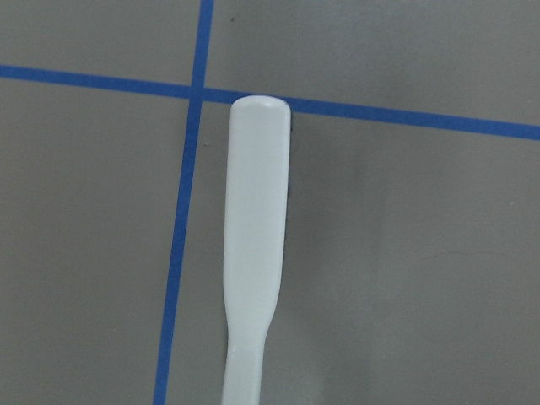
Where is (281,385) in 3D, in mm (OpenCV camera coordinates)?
(8, 145, 307)

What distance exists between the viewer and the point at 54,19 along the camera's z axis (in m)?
0.302

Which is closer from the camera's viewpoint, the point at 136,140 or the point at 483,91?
the point at 483,91

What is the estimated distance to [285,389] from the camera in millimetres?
307

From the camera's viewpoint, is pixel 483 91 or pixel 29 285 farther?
pixel 29 285

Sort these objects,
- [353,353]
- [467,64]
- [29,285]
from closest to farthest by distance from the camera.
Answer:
[467,64] < [353,353] < [29,285]

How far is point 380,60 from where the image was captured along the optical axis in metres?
0.280

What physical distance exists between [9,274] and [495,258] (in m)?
0.382

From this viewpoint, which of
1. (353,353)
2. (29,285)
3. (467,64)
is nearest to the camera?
(467,64)

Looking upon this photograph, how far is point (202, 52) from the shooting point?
0.292 metres

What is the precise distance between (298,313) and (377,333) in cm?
6.2

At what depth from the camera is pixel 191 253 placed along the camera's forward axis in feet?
1.004

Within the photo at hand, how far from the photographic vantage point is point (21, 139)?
31.2cm

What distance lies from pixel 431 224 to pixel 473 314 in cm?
7.5

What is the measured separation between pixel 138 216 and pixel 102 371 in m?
0.134

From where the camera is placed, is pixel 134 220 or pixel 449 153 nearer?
pixel 449 153

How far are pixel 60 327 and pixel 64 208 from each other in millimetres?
99

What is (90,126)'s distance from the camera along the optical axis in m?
0.306

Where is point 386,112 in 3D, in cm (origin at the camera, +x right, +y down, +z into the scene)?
(8.4, -6.4, 28.2)

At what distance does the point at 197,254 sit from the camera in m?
0.306

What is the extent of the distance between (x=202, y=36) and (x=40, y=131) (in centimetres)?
14.9

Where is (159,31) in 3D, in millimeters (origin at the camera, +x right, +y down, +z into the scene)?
(-85, -128, 294)

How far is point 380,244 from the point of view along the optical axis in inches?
11.46
